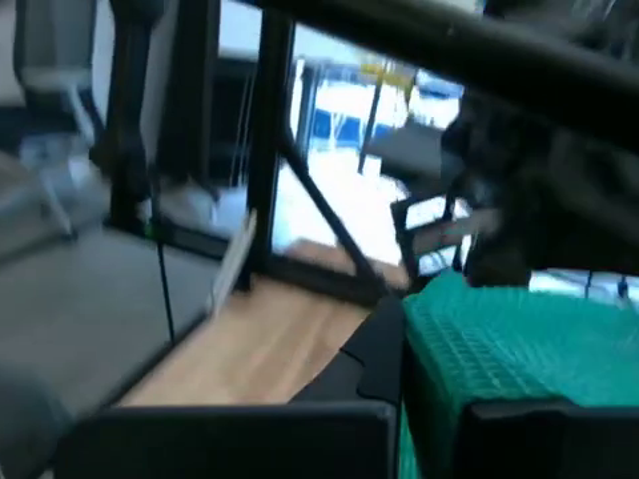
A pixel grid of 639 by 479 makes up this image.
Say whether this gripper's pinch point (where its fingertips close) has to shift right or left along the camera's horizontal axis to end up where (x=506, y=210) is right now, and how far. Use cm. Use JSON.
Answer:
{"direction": "right", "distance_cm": 6.4}

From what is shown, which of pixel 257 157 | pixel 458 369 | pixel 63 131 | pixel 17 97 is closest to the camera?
pixel 458 369

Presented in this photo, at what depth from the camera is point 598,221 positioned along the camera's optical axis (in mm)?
161

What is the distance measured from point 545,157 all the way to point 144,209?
2.322 feet

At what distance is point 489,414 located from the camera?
0.171ft

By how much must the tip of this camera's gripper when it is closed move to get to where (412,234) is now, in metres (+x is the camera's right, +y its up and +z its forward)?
(0.023, 0.021, 0.096)

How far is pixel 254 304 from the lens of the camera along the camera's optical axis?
642 mm

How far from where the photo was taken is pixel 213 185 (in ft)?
9.717

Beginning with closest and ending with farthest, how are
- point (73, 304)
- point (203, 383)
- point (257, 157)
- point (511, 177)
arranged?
point (511, 177), point (203, 383), point (257, 157), point (73, 304)

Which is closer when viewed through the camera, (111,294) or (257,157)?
(257,157)

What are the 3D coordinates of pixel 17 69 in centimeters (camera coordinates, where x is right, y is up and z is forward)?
(-138.6, 78.6, 212.3)

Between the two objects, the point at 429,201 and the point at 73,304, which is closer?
the point at 429,201

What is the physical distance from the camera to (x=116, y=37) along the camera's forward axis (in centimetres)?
63.9

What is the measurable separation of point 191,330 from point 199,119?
2.413 meters

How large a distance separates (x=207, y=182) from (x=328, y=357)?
100.13 inches

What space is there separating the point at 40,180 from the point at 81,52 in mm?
665

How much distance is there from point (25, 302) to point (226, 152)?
1504 mm

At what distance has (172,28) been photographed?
270.0 cm

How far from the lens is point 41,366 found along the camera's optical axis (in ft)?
4.861

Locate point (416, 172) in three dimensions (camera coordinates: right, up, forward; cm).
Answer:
(20.7, 14.3, 89.9)

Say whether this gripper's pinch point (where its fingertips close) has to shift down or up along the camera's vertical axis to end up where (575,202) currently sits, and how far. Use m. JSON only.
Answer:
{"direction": "up", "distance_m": 0.034}

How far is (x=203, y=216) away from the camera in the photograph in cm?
264.2

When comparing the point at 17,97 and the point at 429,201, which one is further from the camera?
the point at 17,97

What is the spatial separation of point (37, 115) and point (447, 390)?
262.4cm

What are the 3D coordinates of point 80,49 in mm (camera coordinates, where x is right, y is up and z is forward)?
(-1129, 904, 2154)

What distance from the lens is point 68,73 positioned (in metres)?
1.997

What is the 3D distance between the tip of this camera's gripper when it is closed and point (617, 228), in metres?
0.107
